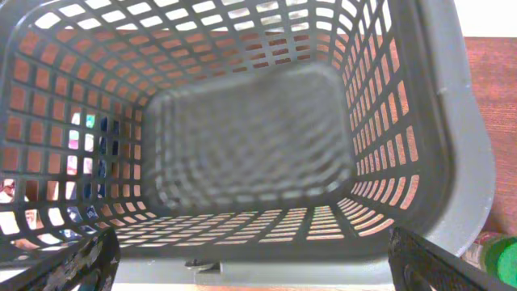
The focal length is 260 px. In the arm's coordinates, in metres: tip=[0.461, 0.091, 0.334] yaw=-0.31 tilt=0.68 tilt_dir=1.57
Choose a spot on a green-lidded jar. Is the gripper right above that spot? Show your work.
Green-lidded jar: at (490, 255)
Spot straight below the gripper: (302, 214)
Error right in the picture: about 0.210 m
Error up in the picture: about -0.046 m
Picture right, in the arm's axes = (cos(yaw), sin(yaw)) = (cos(-0.31), sin(-0.31)) = (0.952, -0.305)
Picture up, in the arm's axes = (-sin(yaw), cos(yaw)) = (0.305, 0.952)
Move = error right * picture right + error up * picture up = 0.210 * (0.952, -0.305) + (-0.046) * (0.305, 0.952) = (0.186, -0.108) m
Goal = tip + move = (0.461, 0.091) + (0.186, -0.108) = (0.647, -0.017) m
Length of the move = sqrt(0.186^2 + (-0.108)^2) = 0.215 m
Lined up (within 0.02 m)? 0.215 >= 0.02, so no
